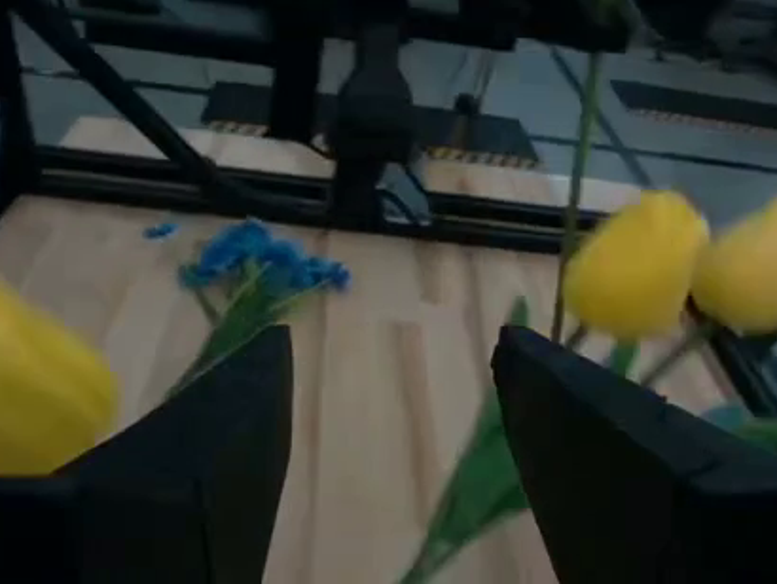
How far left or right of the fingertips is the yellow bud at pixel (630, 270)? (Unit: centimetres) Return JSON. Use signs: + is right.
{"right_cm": 7.0}
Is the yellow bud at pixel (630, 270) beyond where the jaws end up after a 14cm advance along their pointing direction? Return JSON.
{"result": false}
